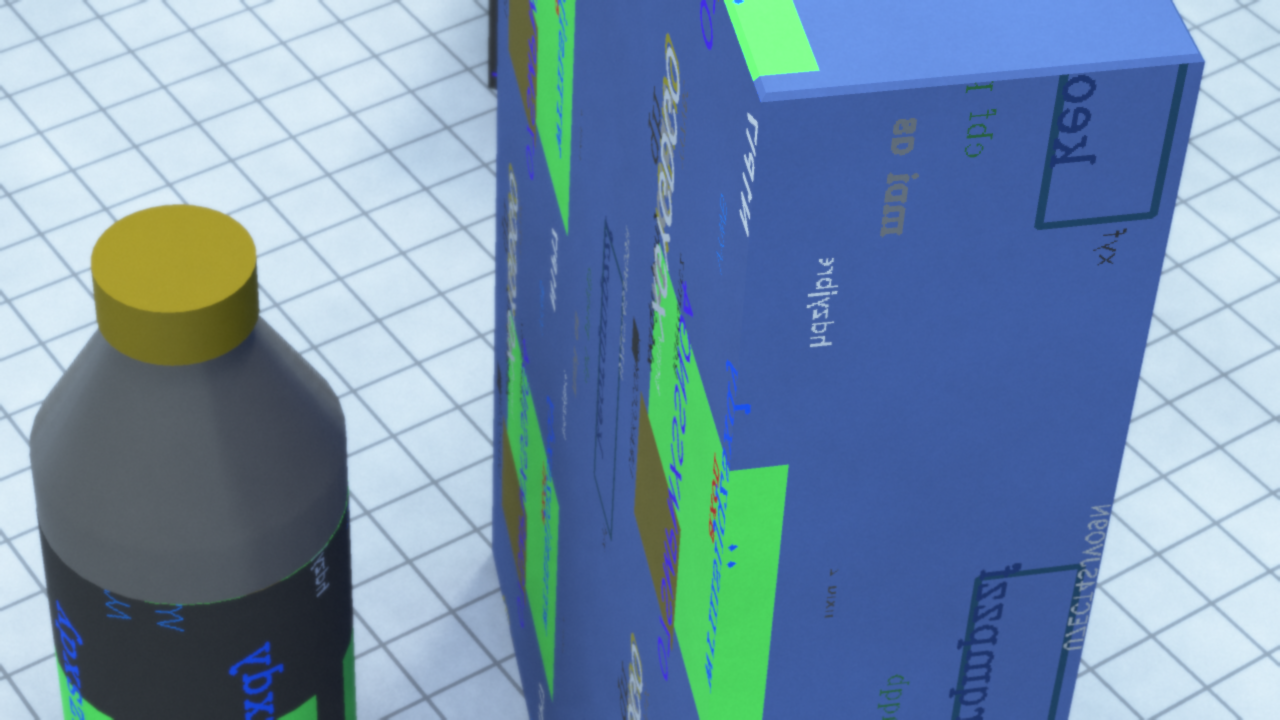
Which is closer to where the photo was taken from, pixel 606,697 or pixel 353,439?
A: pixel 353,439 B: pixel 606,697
B
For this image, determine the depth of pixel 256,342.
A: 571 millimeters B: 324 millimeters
A
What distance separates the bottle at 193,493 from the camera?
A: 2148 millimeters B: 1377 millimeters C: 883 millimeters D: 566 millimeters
D
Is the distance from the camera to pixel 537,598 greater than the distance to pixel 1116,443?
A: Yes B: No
A
